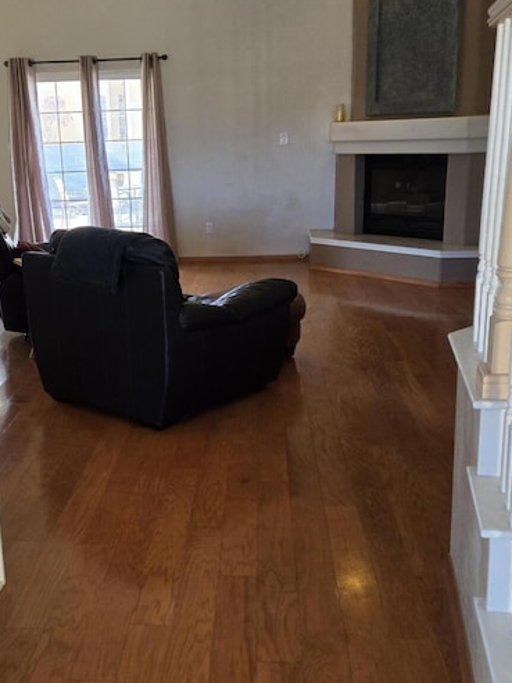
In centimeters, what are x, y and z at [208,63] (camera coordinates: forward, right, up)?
(738, -45, 263)

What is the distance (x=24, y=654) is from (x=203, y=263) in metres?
5.95

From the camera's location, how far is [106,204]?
7527 millimetres

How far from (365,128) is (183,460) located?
175 inches

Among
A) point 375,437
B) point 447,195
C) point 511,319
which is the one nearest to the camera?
point 511,319

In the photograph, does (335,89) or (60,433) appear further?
(335,89)

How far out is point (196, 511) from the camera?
2774 mm

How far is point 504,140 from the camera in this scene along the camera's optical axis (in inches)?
74.4

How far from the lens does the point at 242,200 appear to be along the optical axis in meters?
7.69

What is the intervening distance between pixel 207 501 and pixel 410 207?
15.8 feet

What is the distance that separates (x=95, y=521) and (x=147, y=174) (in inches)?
210

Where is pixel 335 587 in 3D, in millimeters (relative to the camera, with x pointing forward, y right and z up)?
(2306, 229, -724)

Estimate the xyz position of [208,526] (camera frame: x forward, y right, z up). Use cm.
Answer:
(267, -16, -64)

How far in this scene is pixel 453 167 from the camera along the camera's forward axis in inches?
252

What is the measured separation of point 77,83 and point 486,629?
6.98 meters

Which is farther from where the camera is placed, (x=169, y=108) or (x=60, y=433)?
(x=169, y=108)

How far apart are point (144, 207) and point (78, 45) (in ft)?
5.42

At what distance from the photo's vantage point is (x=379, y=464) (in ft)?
10.3

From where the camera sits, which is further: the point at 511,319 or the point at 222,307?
the point at 222,307

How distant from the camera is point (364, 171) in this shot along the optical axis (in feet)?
23.6

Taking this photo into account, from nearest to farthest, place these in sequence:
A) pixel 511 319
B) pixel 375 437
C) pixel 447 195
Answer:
pixel 511 319
pixel 375 437
pixel 447 195

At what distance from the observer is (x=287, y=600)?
2.24 m

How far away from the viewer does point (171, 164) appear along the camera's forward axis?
7.60 m
